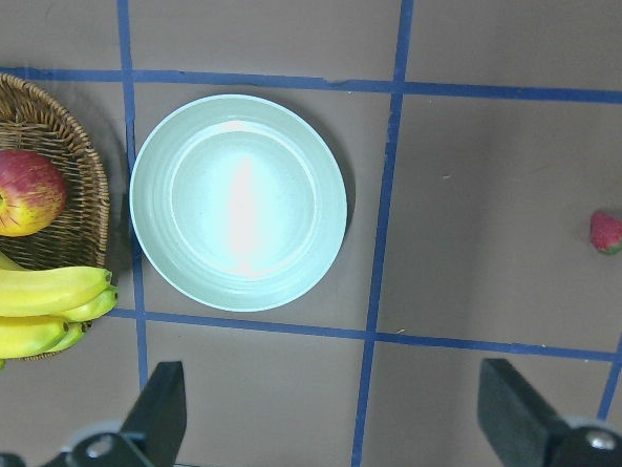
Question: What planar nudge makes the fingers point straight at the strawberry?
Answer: Right by 24.6 cm; up by 0.4 cm.

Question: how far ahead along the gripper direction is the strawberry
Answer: Around 26.8 cm.

